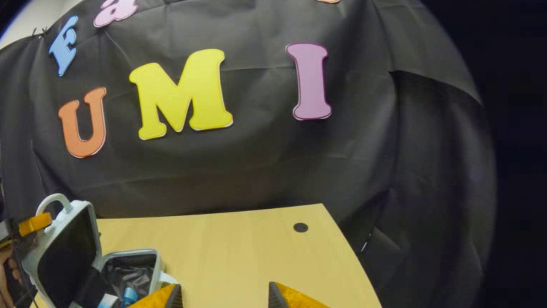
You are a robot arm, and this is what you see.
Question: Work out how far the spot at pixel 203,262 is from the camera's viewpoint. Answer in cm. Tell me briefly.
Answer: The spot at pixel 203,262 sits 56.6 cm from the camera.

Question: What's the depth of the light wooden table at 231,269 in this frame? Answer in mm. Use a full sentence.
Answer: The estimated depth of the light wooden table at 231,269 from the camera is 543 mm.

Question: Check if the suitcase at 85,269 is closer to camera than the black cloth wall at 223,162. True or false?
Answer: true

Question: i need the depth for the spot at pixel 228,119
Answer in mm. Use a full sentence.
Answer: The spot at pixel 228,119 is at a depth of 757 mm.

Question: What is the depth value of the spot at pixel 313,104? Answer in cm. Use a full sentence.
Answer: The spot at pixel 313,104 lies at roughly 79.6 cm from the camera.

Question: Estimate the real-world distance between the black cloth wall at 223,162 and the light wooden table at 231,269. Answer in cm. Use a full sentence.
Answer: The real-world distance between the black cloth wall at 223,162 and the light wooden table at 231,269 is approximately 42.3 cm.

